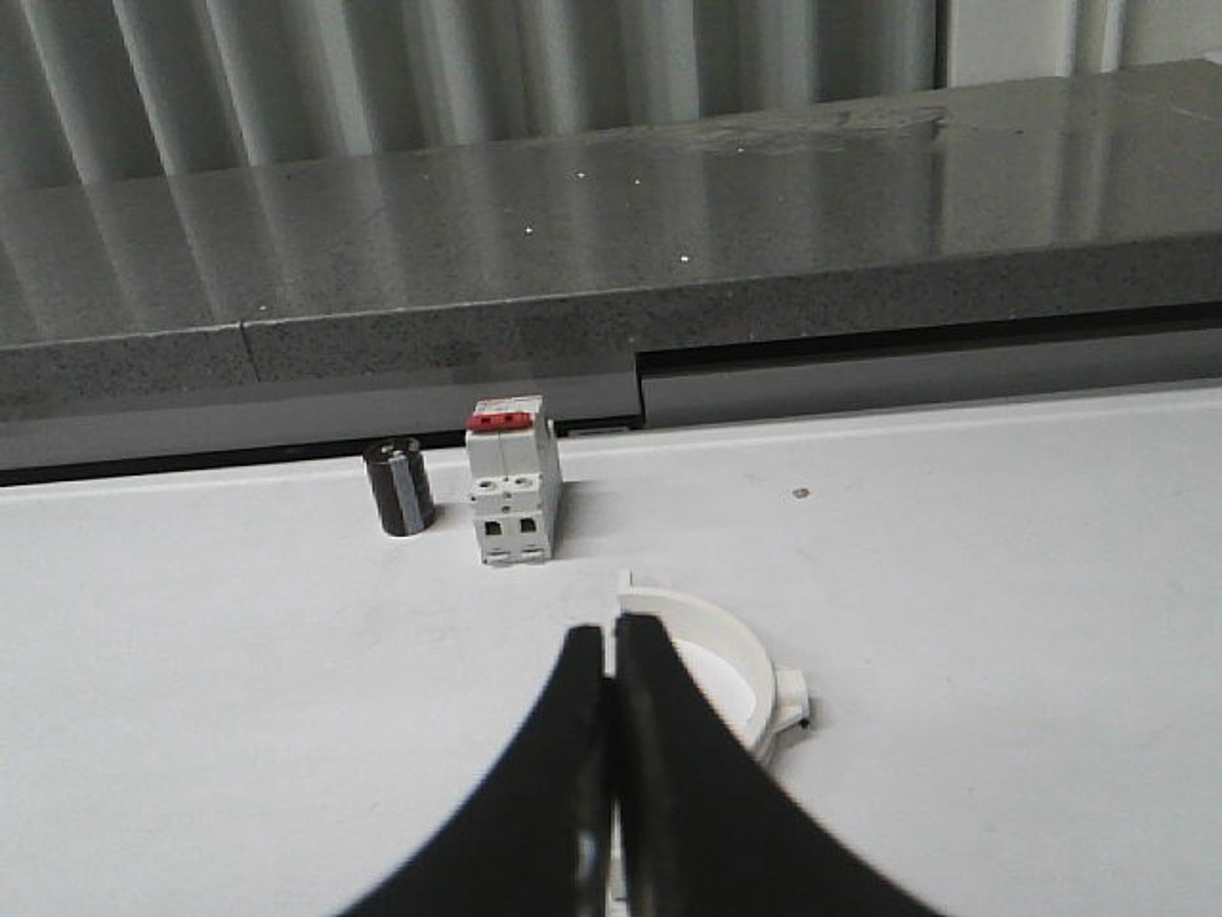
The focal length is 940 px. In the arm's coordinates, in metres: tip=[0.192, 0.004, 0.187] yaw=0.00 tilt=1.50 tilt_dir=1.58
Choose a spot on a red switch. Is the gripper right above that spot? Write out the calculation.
Red switch: at (512, 490)
Going straight down, the gripper lands: below the image
Offset right in the image ≈ -0.068 m
Offset up in the image ≈ 0.311 m
Image right, in the arm's axes = (cos(yaw), sin(yaw)) = (cos(0.00), sin(0.00)) = (1.000, 0.000)
Image up, in the arm's axes = (-sin(yaw), cos(yaw)) = (0.000, 1.000)
Move = offset right · image right + offset up · image up = -0.068 · (1.000, 0.000) + 0.311 · (0.000, 1.000) = (-0.068, 0.311) m
New position = tip + move = (0.192, 0.004) + (-0.068, 0.311) = (0.124, 0.315) m
Distance to move = √((-0.068)² + 0.311²) = 0.318 m
Lined up (within 0.02 m)? 0.318 ≥ 0.02, so no
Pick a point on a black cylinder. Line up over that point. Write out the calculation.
Black cylinder: at (398, 490)
Going straight down, the gripper lands: below the image
Offset right in the image ≈ -0.135 m
Offset up in the image ≈ 0.348 m
Image right, in the arm's axes = (cos(yaw), sin(yaw)) = (cos(0.00), sin(0.00)) = (1.000, 0.000)
Image up, in the arm's axes = (-sin(yaw), cos(yaw)) = (0.000, 1.000)
Move = offset right · image right + offset up · image up = -0.135 · (1.000, 0.000) + 0.348 · (0.000, 1.000) = (-0.135, 0.348) m
New position = tip + move = (0.192, 0.004) + (-0.135, 0.348) = (0.057, 0.352) m
Distance to move = √((-0.135)² + 0.348²) = 0.373 m
Lined up before the move (within 0.02 m)? 0.373 ≥ 0.02, so no
